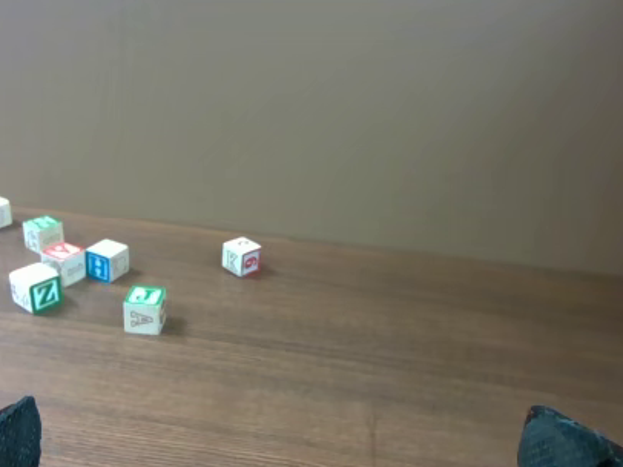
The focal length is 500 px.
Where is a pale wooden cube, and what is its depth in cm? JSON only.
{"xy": [34, 280], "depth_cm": 43.0}
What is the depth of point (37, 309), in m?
0.44
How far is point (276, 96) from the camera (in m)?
0.58
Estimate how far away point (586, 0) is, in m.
0.52
